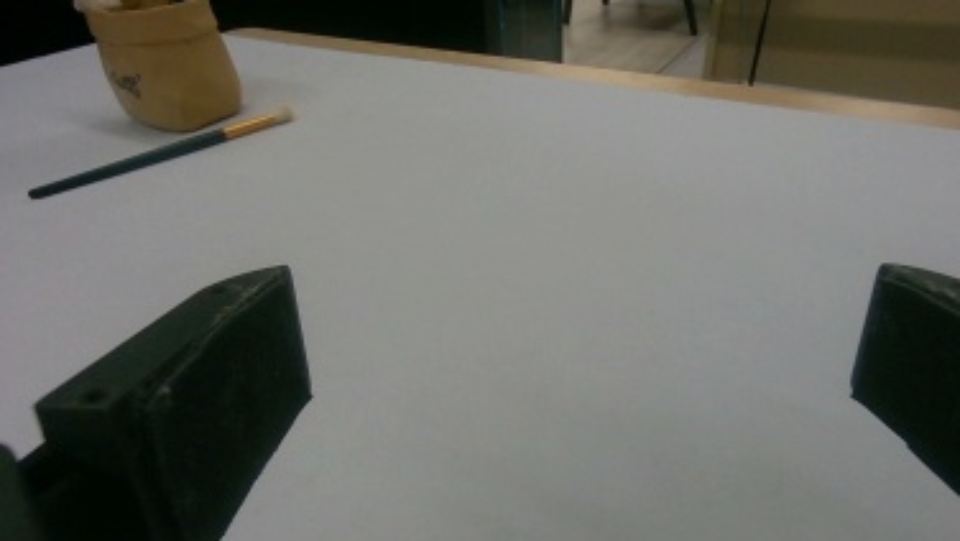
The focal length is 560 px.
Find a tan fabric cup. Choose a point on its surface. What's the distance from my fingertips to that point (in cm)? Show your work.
Where the fingertips would meet: at (584, 341), depth ≈ 11.2 cm
Tan fabric cup: at (167, 62), depth ≈ 35.4 cm
Forward = object depth - fingertip depth = 35.4 - 11.2 = 24.2 cm
Right of the fingertips ≈ -24.9 cm
Down from the fingertips ≈ -16.2 cm
Total distance = √(forward² + right² + down²) = √(24.2² + (-24.9)² + (-16.2)²) = 38.3 cm
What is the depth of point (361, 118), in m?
0.394
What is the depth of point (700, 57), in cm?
274.3
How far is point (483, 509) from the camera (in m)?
0.158
